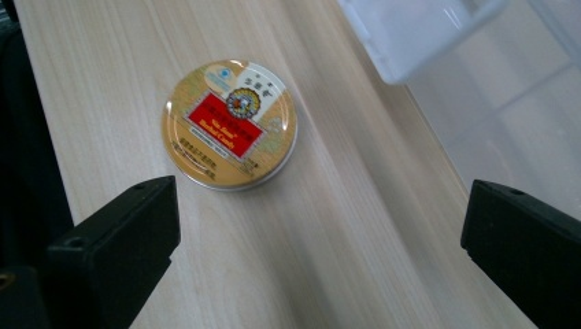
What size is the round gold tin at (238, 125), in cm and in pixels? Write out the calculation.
Actual size ≈ 6.9 cm
Opposite edges: (162, 125), (296, 125)
Size in the image = 296 - 162 = 134 px
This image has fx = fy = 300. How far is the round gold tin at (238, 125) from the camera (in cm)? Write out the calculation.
Distance = focal length × actual size / size in the image = 300 × 6.9 / 134 = 15.4 cm
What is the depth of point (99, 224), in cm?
6.4
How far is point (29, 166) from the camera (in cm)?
23.0
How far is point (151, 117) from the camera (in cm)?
17.8
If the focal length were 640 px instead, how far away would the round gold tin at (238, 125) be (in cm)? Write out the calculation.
Distance = focal length × actual size / size in the image = 640 × 6.9 / 134 = 33.0 cm
